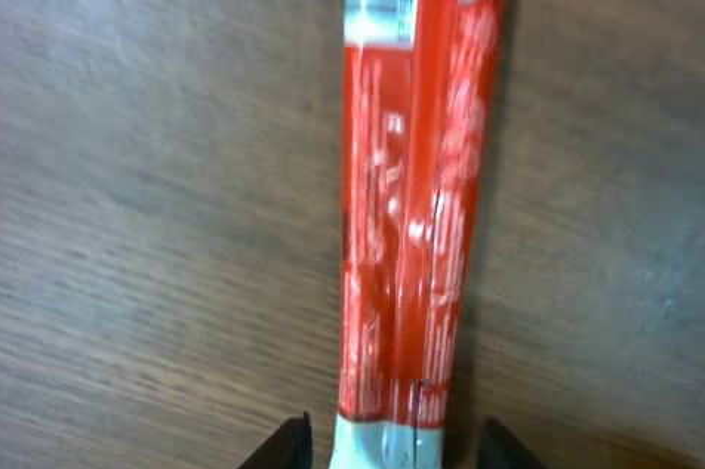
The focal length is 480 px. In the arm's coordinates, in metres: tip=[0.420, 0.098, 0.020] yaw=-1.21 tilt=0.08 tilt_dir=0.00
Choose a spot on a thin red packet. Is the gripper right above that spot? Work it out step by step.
Thin red packet: at (422, 43)
Spot straight below the gripper: (391, 402)
Offset right in the picture: about 0.006 m
Offset up in the picture: about 0.073 m
Picture right, in the arm's axes = (cos(yaw), sin(yaw)) = (cos(-1.21), sin(-1.21)) = (0.353, -0.936)
Picture up, in the arm's axes = (-sin(yaw), cos(yaw)) = (0.936, 0.353)
Move = offset right * picture right + offset up * picture up = 0.006 * (0.353, -0.936) + 0.073 * (0.936, 0.353) = (0.070, 0.020) m
New position = tip + move = (0.420, 0.098) + (0.070, 0.020) = (0.490, 0.118) m
Distance to move = sqrt(0.070^2 + 0.020^2) = 0.073 m
Lined up (within 0.02 m)? 0.073 >= 0.02, so no
